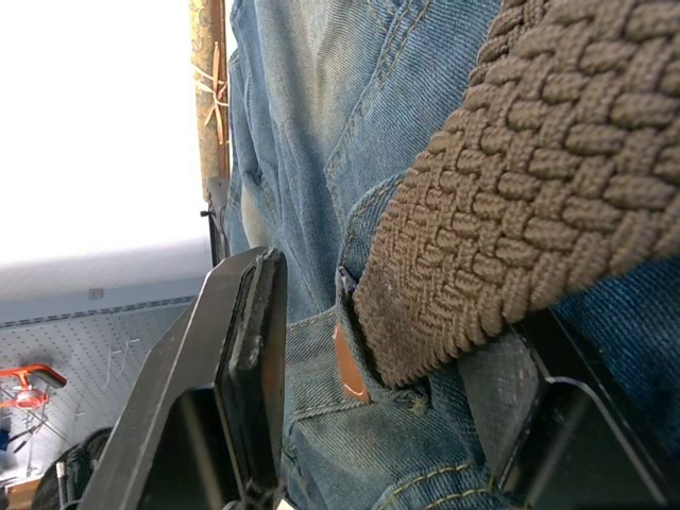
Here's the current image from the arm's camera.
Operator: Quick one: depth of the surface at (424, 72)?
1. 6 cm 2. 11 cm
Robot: 2
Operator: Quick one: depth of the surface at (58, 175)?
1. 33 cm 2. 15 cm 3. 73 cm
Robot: 3
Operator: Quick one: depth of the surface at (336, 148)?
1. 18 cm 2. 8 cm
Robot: 1
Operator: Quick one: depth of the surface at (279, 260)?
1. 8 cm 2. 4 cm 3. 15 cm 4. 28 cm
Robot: 1
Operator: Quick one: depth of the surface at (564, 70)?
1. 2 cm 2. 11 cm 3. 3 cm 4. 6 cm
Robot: 4
